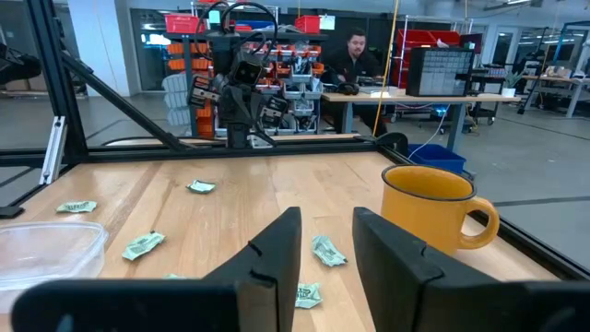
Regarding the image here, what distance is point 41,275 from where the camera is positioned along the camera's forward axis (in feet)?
1.068

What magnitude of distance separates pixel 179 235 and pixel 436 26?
5416 millimetres

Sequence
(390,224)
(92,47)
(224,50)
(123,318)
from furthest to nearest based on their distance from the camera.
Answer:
(92,47) > (224,50) > (390,224) > (123,318)

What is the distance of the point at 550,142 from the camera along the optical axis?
4.083 meters

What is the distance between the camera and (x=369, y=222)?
0.296ft

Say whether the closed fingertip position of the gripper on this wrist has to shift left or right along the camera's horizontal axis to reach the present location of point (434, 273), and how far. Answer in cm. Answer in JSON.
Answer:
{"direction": "right", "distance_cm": 1.8}

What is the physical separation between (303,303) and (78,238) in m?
0.312

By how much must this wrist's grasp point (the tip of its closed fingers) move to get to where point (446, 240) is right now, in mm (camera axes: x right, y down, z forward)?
(165, 66, 239)

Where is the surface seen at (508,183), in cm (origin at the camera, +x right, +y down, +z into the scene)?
(198.2, 14.1, 276.9)

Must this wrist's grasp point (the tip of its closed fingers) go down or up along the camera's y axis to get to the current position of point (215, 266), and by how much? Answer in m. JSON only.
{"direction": "down", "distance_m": 0.098}

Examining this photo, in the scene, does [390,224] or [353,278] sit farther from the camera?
[353,278]

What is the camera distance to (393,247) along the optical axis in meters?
0.073

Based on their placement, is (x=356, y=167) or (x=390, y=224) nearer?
(x=390, y=224)

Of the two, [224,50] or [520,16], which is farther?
[520,16]

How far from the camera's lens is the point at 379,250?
0.261ft

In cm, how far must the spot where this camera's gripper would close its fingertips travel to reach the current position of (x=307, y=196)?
42.1

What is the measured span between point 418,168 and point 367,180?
196mm

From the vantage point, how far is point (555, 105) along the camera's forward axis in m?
4.964

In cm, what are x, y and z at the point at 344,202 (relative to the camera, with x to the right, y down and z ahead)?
(8.2, 5.9, 51.4)

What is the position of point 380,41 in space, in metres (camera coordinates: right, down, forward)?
(1.319, -1.993, 4.695)

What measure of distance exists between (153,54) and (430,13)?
4.443m

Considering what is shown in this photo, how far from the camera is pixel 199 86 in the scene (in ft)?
1.735

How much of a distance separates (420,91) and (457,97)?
1.136 feet

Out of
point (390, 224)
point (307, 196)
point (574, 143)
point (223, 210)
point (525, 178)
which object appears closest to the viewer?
point (390, 224)

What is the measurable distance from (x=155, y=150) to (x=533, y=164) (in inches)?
153.44

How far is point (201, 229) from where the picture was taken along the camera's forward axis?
16.75 inches

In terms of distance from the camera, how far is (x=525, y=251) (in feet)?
1.282
